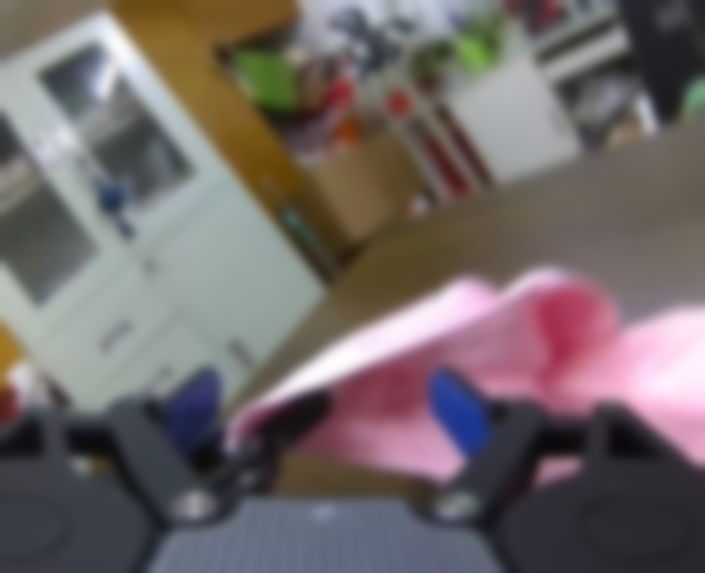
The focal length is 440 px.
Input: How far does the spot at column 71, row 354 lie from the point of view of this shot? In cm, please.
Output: 100.4 centimetres
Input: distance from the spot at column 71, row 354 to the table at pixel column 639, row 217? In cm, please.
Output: 123.4 centimetres
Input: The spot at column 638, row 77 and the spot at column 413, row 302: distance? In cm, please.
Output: 138.2 centimetres
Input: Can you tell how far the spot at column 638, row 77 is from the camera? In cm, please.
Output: 119.2 centimetres
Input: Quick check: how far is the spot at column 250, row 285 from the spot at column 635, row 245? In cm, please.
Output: 117.7 centimetres
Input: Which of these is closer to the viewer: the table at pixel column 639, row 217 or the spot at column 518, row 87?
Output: the table at pixel column 639, row 217
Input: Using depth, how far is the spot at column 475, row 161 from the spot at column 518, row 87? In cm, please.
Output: 37.2 centimetres
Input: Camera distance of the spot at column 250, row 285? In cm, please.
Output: 135.6 centimetres
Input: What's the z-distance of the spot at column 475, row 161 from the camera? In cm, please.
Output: 165.6 centimetres
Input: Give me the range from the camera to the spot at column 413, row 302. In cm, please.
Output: 50.6 centimetres
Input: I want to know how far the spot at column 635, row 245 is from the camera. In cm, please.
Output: 32.1 centimetres
